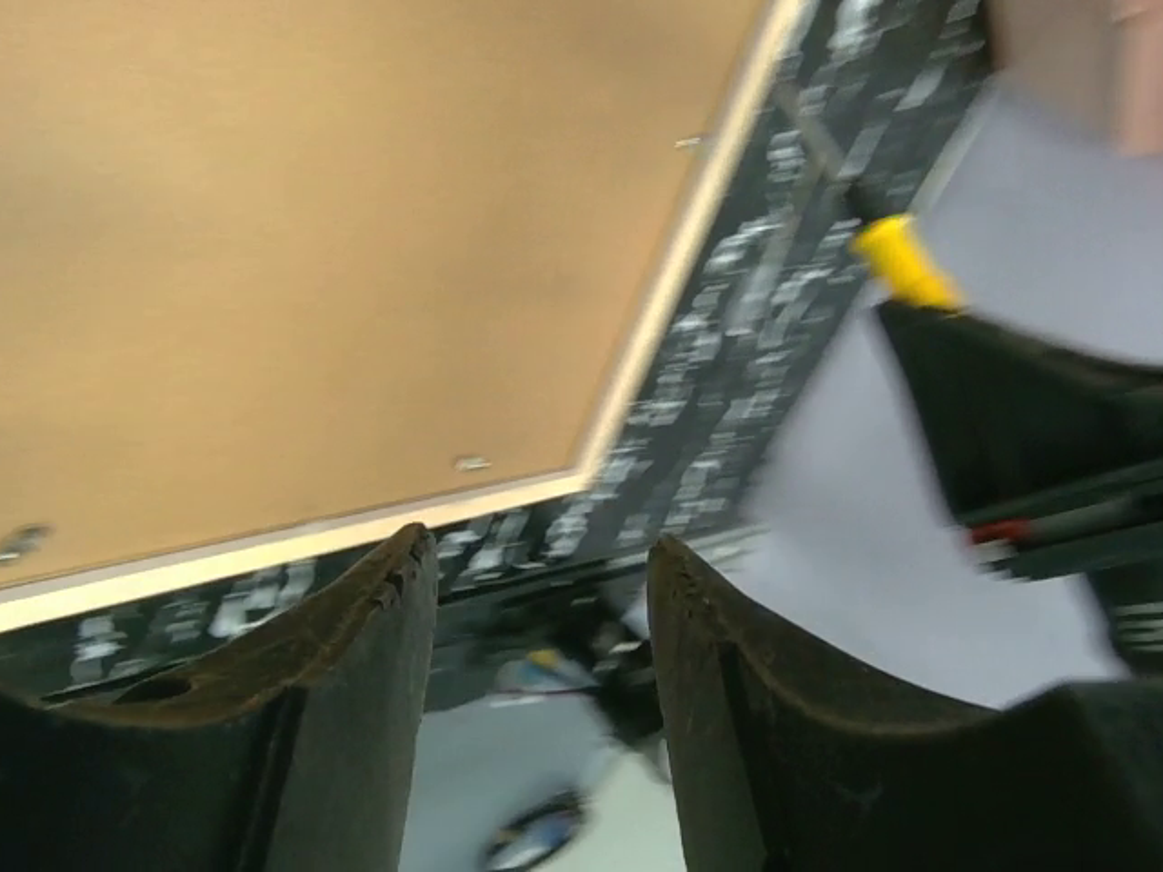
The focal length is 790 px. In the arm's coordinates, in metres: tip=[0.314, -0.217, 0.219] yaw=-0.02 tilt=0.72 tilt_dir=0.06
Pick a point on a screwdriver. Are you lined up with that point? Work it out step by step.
Screwdriver: pixel (889, 246)
Spot straight below the gripper: (151, 170)
Offset right in the image ≈ 0.193 m
Offset up in the image ≈ -0.033 m
Image right, in the arm's axes = (cos(yaw), sin(yaw)) = (cos(-0.02), sin(-0.02)) = (1.000, -0.020)
Image up, in the arm's axes = (-sin(yaw), cos(yaw)) = (0.020, 1.000)
Move = offset right × image right + offset up × image up = 0.193 × (1.000, -0.020) + (-0.033) × (0.020, 1.000) = (0.192, -0.037) m
Goal = tip + move = (0.314, -0.217) + (0.192, -0.037) = (0.506, -0.254) m
Distance to move = √(0.192² + (-0.037)²) = 0.196 m
Lined up (within 0.02 m)? 0.196 ≥ 0.02, so no
